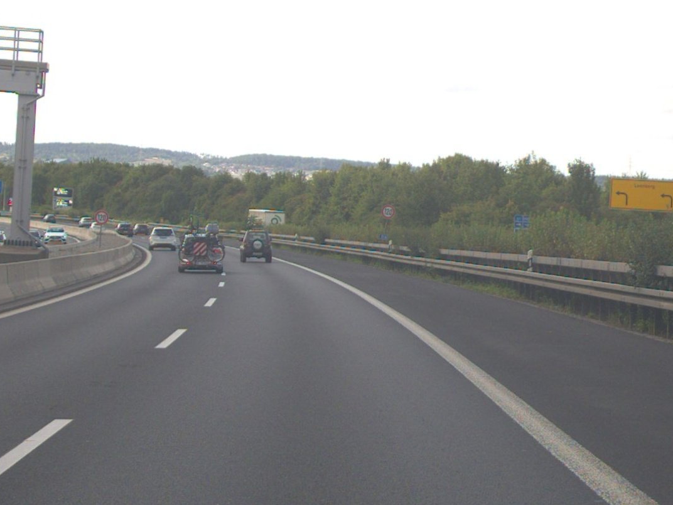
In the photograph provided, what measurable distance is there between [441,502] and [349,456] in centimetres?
260

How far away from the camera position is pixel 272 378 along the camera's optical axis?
76.8 ft

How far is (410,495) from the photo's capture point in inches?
509

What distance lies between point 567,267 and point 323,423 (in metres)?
37.7

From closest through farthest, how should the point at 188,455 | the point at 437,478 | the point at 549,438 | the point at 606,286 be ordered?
the point at 437,478 < the point at 188,455 < the point at 549,438 < the point at 606,286

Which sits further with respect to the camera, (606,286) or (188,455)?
(606,286)

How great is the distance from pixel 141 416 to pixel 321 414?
157cm

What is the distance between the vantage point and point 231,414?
18.7m

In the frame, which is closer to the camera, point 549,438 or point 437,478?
point 437,478

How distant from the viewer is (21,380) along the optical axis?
22908 mm

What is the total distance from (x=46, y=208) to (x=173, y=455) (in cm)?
4941

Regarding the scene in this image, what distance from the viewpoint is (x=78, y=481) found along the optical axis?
13.6 metres

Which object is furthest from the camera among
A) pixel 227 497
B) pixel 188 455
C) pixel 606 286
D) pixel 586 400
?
pixel 606 286

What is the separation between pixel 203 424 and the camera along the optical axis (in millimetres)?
17794

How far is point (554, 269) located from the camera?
57.5 m

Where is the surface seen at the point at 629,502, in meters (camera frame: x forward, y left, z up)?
(12.67, -1.73, -1.47)

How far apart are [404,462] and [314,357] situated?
12.9m

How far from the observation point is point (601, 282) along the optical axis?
46362 millimetres

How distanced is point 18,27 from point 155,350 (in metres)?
37.5

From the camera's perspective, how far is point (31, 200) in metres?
64.0

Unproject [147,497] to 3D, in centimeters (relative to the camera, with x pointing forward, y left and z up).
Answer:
(1262, 111, -142)

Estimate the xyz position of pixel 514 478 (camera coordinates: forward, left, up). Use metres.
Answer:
(14.04, -1.16, -1.46)
